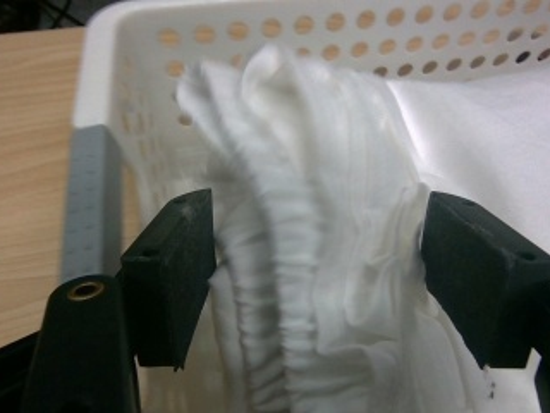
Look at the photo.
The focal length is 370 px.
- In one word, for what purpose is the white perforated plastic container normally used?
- Storage
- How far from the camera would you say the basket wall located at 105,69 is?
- The scene depth at the basket wall located at 105,69 is 0.130 m.
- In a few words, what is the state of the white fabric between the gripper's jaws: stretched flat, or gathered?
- Gathered and wrinkled
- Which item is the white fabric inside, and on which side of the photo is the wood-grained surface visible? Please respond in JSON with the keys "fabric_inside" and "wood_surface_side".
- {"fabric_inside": "white perforated plastic basket", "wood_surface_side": "left"}
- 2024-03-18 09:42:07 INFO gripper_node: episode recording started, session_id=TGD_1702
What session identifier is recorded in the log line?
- The session identifier recorded in the log line is TGD_1702.
